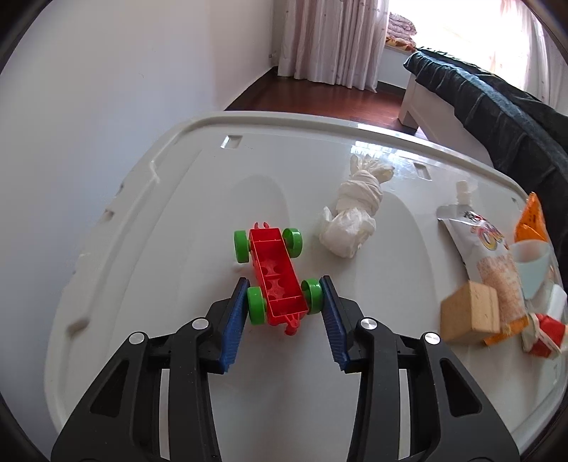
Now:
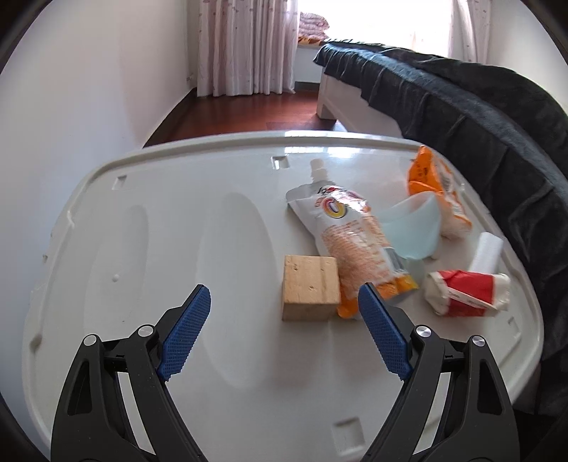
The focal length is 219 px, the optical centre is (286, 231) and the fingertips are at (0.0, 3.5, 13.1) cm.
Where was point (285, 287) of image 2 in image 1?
[471, 312]
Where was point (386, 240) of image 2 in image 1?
[520, 280]
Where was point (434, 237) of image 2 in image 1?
[540, 283]
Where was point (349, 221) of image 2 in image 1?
[499, 256]
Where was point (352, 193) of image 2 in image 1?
[494, 227]
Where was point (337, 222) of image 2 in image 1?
[491, 254]
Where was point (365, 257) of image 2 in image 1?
[512, 293]
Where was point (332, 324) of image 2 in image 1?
[471, 348]
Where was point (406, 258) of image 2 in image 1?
[525, 298]
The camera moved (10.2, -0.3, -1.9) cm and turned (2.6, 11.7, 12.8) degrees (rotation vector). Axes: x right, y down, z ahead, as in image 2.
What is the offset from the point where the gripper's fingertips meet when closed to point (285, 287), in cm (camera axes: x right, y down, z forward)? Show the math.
In image 1: (471, 312)
Lens distortion: too large to triangulate
Depth ≈ 12.8 cm
Right of the camera = (x − centre x) × depth ÷ focal length = (285 − 286) × 12.8 ÷ 219 = -0.1 cm
Down from the camera = (y − centre y) × depth ÷ focal length = (287 − 231) × 12.8 ÷ 219 = 3.3 cm
Offset = (right, down, depth) − fingertips = (-0.1, 3.3, 12.8) − (0.0, 3.5, 13.1) = (-0.1, -0.2, -0.3) cm
Between the fingers? yes
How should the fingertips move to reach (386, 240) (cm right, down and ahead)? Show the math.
In image 1: (520, 280)
Lens distortion: too large to triangulate
Depth ≈ 15.2 cm
Right of the camera ≈ 7.5 cm
Down from the camera ≈ 0.7 cm
Offset = (right, down, depth) − fingertips = (7.5, 0.7, 15.2) − (0.0, 3.5, 13.1) = (7.5, -2.8, 2.1) cm
Between the fingers? no
